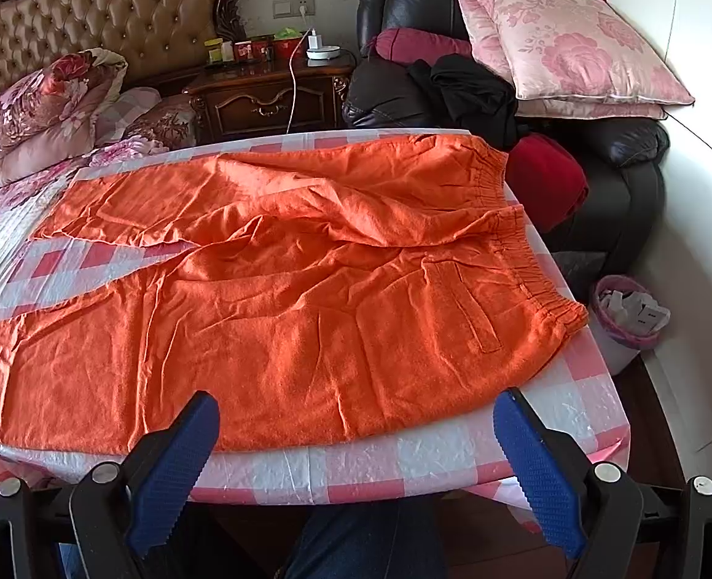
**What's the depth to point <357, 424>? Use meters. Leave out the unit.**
0.263

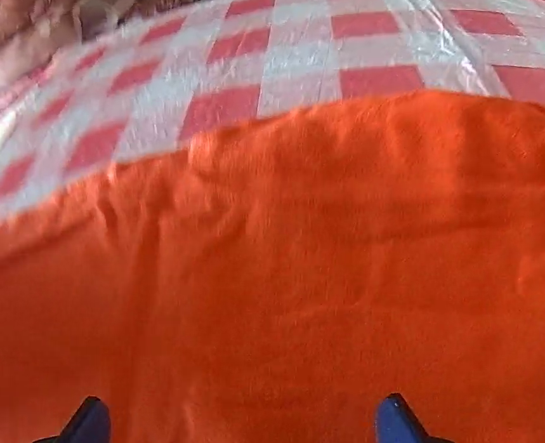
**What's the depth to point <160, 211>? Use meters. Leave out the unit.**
0.208

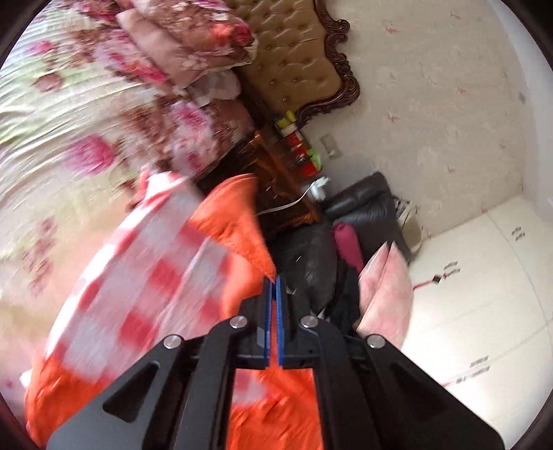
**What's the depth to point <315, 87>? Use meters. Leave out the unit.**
1.058

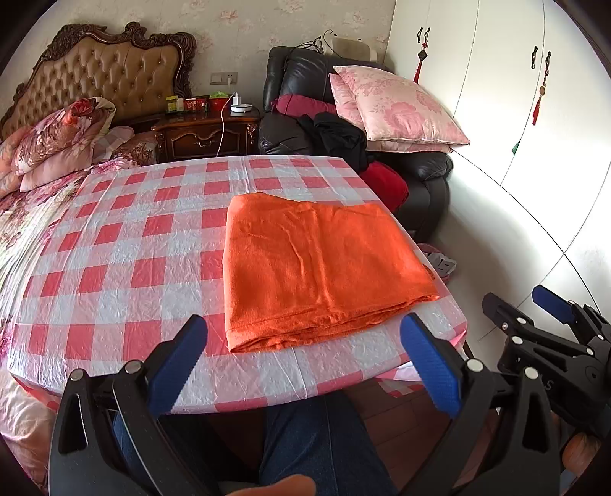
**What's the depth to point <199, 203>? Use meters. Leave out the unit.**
0.405

